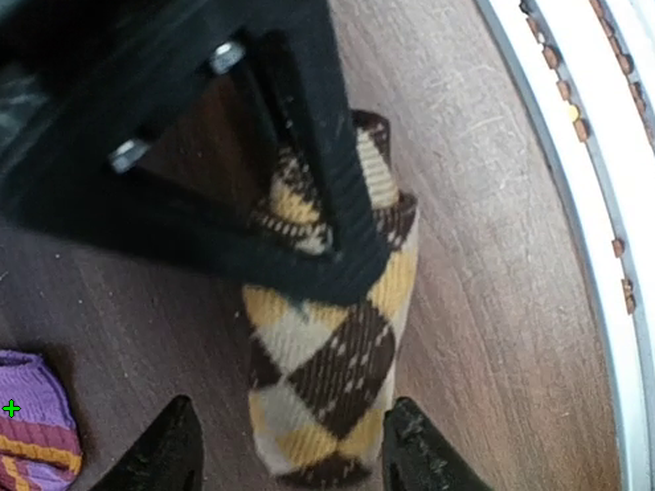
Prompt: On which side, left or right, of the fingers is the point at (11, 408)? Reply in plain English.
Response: I'm going with left.

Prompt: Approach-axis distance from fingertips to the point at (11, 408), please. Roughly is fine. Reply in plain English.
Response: The point at (11, 408): 55mm.

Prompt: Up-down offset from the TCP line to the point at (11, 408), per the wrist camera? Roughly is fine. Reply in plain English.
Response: Moving 92mm down aligns it.

